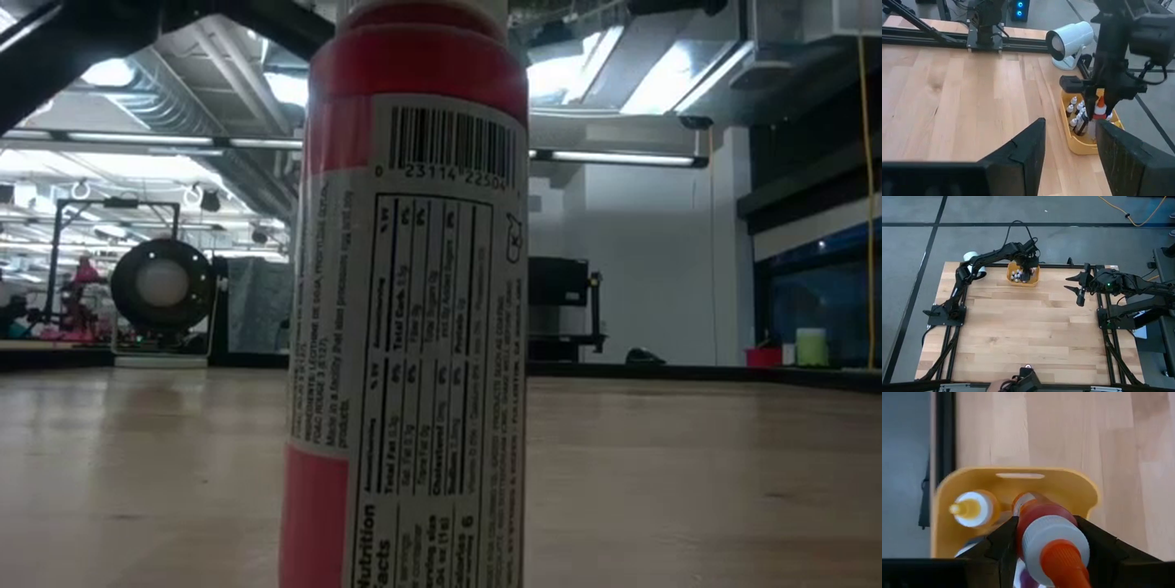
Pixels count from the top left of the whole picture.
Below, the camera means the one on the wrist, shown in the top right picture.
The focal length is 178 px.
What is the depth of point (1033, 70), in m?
0.659
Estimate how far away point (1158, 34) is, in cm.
27.5
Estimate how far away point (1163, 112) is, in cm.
196.6
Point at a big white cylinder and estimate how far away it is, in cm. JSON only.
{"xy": [1070, 36], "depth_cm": 60.6}
